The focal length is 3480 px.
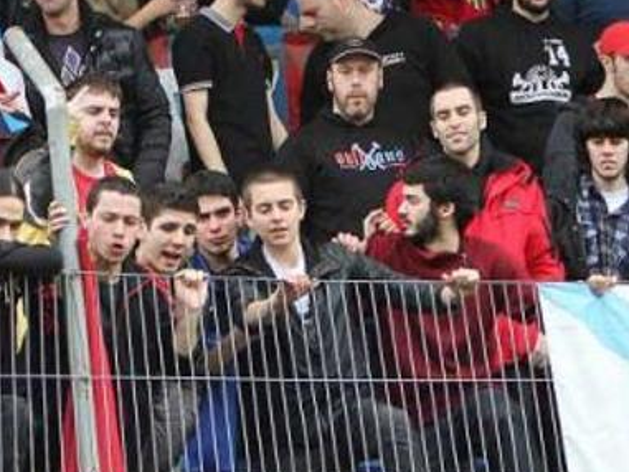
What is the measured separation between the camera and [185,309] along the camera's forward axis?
501 inches

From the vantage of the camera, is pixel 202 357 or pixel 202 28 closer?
pixel 202 357

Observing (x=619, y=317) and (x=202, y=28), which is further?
(x=202, y=28)

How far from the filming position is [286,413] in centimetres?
1288

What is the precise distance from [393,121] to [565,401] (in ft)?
10.7

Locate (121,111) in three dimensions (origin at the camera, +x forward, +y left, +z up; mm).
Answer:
(15614, 867, 560)

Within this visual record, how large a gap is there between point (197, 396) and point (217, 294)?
43cm

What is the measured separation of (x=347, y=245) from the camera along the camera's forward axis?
14.0 m

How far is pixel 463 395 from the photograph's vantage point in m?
13.2

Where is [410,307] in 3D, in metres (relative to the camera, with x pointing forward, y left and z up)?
(13.24, -0.36, -0.27)

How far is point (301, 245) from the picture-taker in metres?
14.6

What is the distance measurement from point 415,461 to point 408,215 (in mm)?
1614

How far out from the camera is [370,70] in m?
15.9

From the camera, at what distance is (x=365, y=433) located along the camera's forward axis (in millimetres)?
12932

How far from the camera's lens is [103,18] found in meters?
16.3

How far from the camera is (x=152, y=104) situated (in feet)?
51.9

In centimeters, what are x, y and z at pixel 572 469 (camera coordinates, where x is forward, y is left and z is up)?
(1321, -98, -89)

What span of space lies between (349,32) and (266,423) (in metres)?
4.24

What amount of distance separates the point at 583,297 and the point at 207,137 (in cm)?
329

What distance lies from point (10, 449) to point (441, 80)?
4.80 metres

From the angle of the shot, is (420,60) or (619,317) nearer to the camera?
(619,317)
